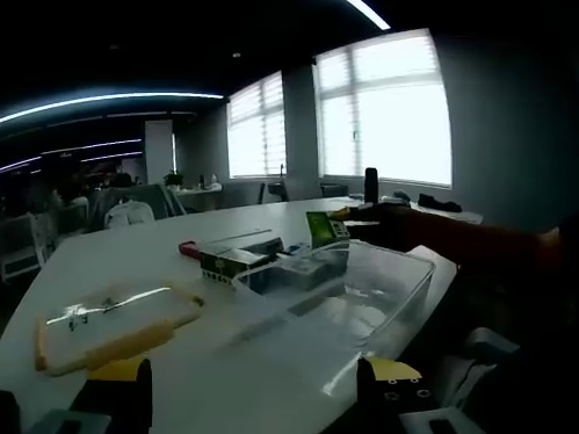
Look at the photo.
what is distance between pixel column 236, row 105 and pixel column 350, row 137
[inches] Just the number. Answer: 104.2
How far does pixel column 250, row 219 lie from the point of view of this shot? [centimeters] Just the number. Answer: 98.4
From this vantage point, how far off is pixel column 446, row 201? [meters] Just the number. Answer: 2.021
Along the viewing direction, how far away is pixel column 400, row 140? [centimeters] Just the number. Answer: 233.4
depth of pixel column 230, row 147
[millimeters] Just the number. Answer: 4676
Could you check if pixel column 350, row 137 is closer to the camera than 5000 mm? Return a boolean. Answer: true
